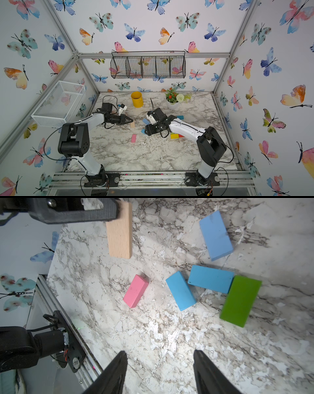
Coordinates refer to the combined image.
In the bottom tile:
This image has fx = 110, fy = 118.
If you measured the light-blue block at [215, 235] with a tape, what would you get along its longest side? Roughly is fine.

Roughly 6 cm at its longest.

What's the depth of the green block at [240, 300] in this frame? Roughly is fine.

The camera is 15 cm from the green block at [240, 300].

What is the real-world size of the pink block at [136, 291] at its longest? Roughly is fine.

That's around 6 cm.

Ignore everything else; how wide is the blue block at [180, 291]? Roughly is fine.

Close to 3 cm.

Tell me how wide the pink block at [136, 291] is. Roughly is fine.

Close to 3 cm.

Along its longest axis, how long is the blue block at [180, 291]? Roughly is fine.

Looks like 6 cm.

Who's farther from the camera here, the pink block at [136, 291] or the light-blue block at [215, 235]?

The pink block is the farther one.

